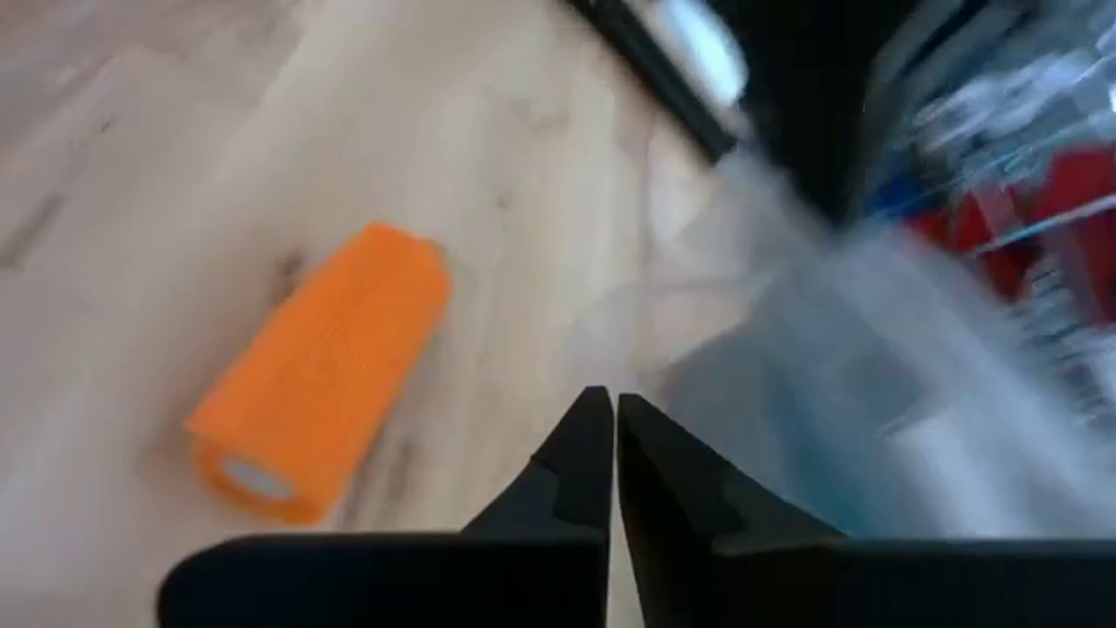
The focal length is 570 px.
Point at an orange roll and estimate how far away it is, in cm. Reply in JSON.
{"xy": [285, 424], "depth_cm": 16.1}
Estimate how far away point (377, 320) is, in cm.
19.5
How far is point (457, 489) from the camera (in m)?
0.243
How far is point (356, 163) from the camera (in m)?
0.261
